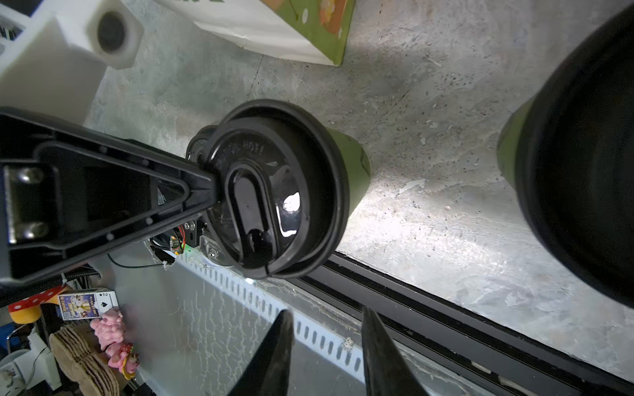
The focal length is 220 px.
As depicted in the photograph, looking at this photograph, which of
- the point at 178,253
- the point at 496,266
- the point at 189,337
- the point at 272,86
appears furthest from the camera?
the point at 189,337

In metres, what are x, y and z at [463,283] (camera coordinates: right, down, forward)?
(0.118, 0.069, 0.187)

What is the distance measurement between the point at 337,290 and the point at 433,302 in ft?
0.305

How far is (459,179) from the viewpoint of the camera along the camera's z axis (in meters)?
0.174

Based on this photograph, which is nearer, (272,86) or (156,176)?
(156,176)

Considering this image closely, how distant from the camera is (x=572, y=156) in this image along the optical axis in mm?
65

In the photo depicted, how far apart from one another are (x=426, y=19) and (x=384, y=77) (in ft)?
0.145

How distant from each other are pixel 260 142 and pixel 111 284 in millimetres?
622

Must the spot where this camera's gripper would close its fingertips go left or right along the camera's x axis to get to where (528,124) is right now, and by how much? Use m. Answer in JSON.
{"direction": "right", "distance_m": 0.069}

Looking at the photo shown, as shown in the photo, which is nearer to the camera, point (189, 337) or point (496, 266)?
point (496, 266)

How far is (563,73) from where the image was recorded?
0.068 m

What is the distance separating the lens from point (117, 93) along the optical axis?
347 millimetres

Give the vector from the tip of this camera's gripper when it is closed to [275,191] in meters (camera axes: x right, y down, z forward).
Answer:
(-0.022, -0.052, 0.008)

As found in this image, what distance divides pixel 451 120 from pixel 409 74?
47mm

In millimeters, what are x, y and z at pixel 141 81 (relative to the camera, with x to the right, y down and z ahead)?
(-258, -152, 317)

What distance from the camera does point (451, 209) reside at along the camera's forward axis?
0.592 feet

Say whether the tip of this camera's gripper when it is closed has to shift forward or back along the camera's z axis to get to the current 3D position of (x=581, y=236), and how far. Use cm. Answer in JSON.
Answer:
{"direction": "back", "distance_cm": 2.6}

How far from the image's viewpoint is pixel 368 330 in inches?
3.42

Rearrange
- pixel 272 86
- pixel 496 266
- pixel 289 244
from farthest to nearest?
pixel 272 86, pixel 496 266, pixel 289 244

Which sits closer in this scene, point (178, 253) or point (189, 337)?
point (178, 253)

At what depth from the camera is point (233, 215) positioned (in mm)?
113

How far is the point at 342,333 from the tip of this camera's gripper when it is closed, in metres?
0.174

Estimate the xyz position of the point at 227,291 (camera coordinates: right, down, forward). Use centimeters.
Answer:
(-13.7, 12.8, 31.7)

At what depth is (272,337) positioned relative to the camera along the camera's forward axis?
0.242 feet

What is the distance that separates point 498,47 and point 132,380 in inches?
32.30

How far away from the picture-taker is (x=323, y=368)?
0.264 m

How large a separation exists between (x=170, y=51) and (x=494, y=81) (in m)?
0.351
